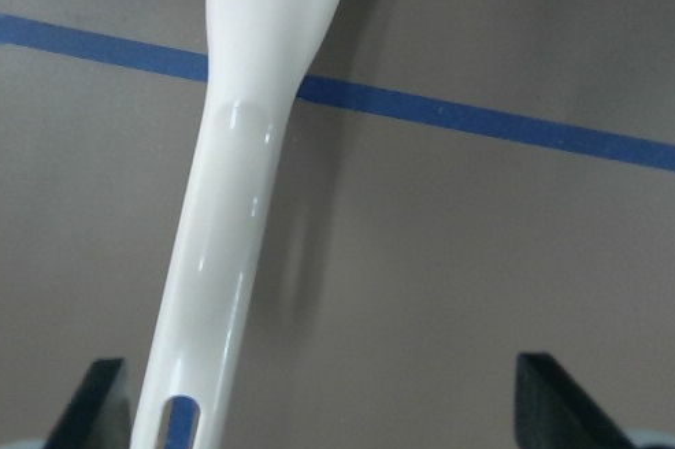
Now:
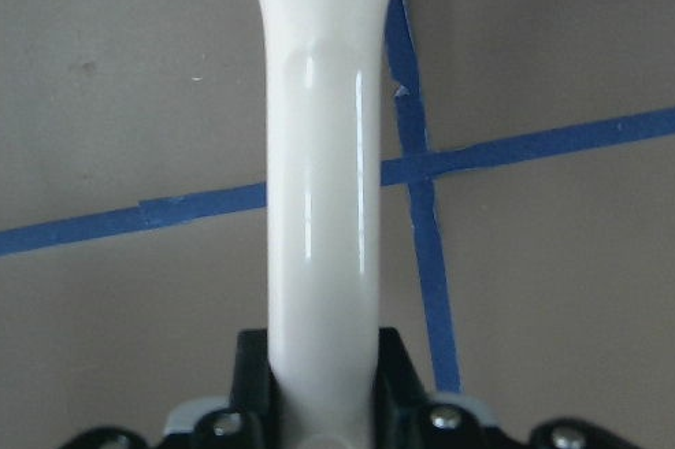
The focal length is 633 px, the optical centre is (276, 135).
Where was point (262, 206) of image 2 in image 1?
[84, 58]
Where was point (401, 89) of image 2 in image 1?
out of view
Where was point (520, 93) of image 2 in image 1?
[365, 42]
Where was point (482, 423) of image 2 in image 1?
on the gripper
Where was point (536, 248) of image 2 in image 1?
[327, 196]
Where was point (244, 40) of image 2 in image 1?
out of view
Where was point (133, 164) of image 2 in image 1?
out of view
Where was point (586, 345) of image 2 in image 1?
[341, 306]
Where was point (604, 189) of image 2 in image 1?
[407, 164]
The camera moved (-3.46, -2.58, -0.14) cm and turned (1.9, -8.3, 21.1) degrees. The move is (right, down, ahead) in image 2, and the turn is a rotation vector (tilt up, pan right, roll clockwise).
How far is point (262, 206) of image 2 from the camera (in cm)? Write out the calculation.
Same point in image 1: (84, 58)
Lens distortion: small
Without the rotation = (84, 58) rotated by (-1.9, 8.3, -21.1) degrees = (169, 136)
Shift in x = 169 - 262 = -93 px
Pixels from centre = 169 - 276 = -107 px
Depth = (focal length * move right - pixels from centre * move ahead) / shift = (633 * (-3.46) - (-107) * (-0.14)) / (-93) = (-2190.18 - 14.98) / (-93) = -2205.16 / (-93) = 23.7 cm
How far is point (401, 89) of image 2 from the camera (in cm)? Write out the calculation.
Same point in image 1: out of view, so can't triangulate
Depth: about 21.8 cm
